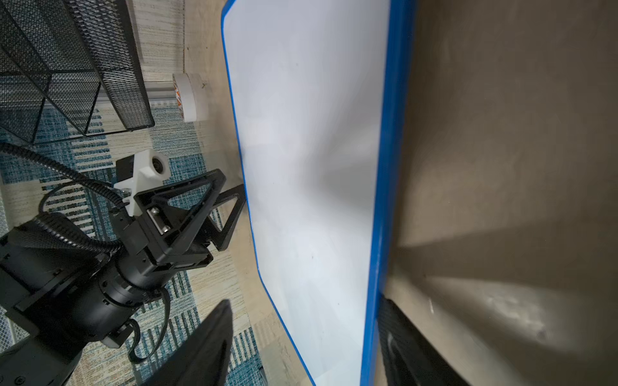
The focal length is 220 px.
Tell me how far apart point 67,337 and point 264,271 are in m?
0.196

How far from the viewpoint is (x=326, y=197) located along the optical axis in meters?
0.128

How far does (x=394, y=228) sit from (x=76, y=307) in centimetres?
30.3

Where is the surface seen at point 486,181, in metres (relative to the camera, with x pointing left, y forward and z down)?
(-0.055, 0.066, -0.003)

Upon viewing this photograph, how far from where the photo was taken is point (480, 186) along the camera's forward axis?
0.224 feet

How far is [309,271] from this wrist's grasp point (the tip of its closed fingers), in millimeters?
76

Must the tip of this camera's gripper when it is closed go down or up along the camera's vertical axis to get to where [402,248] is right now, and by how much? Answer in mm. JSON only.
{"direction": "up", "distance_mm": 26}

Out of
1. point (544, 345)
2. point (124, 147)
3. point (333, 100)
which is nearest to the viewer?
point (544, 345)

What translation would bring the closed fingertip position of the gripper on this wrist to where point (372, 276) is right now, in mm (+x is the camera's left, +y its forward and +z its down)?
(-34, 19, -9)

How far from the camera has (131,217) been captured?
0.706 feet

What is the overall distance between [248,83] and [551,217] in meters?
0.198

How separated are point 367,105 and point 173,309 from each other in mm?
638

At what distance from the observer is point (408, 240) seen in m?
0.096

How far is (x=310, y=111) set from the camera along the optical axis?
11.9 cm

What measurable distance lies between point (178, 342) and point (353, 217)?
2.038 ft

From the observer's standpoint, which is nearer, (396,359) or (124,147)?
(396,359)

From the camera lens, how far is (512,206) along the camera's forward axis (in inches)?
2.48

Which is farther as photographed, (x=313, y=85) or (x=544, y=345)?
(x=313, y=85)

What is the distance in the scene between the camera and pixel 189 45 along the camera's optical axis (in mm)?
374

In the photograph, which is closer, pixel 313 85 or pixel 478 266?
pixel 478 266

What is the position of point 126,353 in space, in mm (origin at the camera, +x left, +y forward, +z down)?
(395, 478, 336)

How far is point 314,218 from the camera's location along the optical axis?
0.475ft

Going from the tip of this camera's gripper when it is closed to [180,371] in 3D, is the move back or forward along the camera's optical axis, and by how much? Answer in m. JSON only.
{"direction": "back", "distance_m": 0.036}

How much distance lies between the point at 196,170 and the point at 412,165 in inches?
24.20

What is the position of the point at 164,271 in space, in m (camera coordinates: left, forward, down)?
(0.144, 0.222, 0.077)

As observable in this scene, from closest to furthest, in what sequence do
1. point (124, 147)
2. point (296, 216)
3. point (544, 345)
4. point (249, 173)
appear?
point (544, 345), point (296, 216), point (249, 173), point (124, 147)

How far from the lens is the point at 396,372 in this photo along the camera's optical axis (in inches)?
3.17
